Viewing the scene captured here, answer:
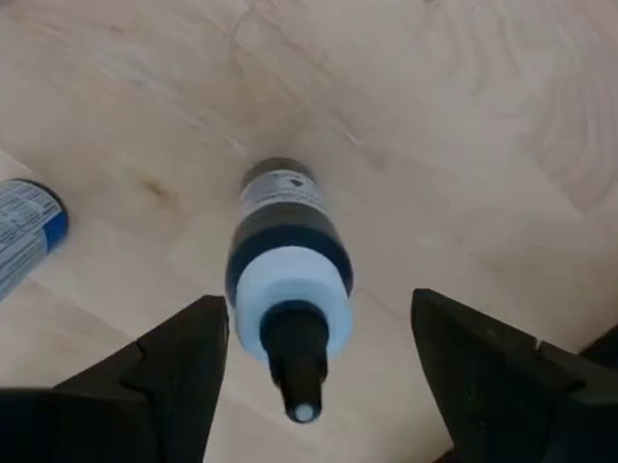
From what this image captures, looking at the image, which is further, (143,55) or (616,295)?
(616,295)

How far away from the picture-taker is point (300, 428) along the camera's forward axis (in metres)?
0.230

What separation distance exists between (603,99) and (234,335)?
0.186 m

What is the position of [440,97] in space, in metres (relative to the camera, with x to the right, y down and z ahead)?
(0.051, -0.052, 0.166)

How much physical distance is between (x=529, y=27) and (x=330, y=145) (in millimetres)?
84

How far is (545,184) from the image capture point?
0.183 meters

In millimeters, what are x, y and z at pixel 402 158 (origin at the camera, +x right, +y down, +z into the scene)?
(38, -30, 174)

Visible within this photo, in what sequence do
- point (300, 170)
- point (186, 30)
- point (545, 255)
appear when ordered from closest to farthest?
point (186, 30), point (300, 170), point (545, 255)

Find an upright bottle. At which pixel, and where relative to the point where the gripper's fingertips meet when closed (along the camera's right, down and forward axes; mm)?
(286, 278), offset (-8, -9, -20)

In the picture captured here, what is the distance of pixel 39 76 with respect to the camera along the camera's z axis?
5.92 inches

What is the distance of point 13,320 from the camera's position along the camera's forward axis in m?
0.189

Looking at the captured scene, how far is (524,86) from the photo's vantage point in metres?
0.166

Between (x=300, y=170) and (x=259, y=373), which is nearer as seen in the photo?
(x=300, y=170)

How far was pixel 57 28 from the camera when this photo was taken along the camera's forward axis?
5.71 inches

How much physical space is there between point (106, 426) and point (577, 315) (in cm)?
22.8

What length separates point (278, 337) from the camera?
8.3 centimetres

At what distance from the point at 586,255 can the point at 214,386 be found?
0.185 metres

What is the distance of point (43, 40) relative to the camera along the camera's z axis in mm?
146
